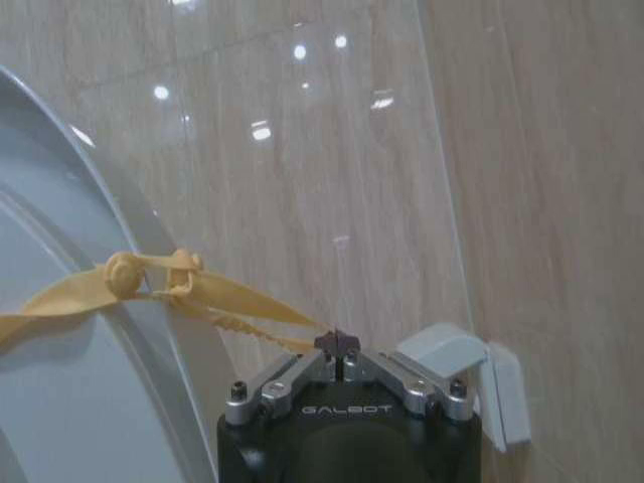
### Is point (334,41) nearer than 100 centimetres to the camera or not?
yes

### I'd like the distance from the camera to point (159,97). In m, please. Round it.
0.64 metres from the camera.

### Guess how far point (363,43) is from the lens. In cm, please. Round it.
About 63 centimetres.

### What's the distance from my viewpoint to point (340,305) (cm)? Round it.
Maybe 61 centimetres.

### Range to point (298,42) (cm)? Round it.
It's 63 centimetres away.

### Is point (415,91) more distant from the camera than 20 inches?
yes

